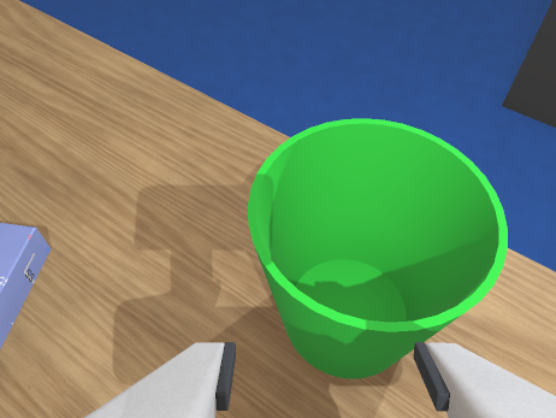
Tell me the distance from the viewpoint to the spot at pixel (466, 277).
(A) 18.5 centimeters
(B) 4.5 centimeters
(C) 9.1 centimeters
(D) 37.3 centimeters
-> (A)
distance camera the spot at pixel (384, 124)
(A) 34.1 centimeters
(B) 19.9 centimeters
-> (B)
From the camera's point of view, is the cup at (372, 240) or the spot at pixel (475, 290) farther away?
(A) the cup at (372, 240)
(B) the spot at pixel (475, 290)
-> (A)
depth of the spot at pixel (58, 88)
(A) 34.9 centimeters
(B) 59.6 centimeters
(C) 20.5 centimeters
-> (A)
I need to know which is nearer the camera, the spot at pixel (36, 145) or the spot at pixel (308, 249).
(A) the spot at pixel (308, 249)
(B) the spot at pixel (36, 145)
-> (A)
quick q: the spot at pixel (25, 352) under 10 centimeters from the cam?
(A) Yes
(B) No
-> (B)
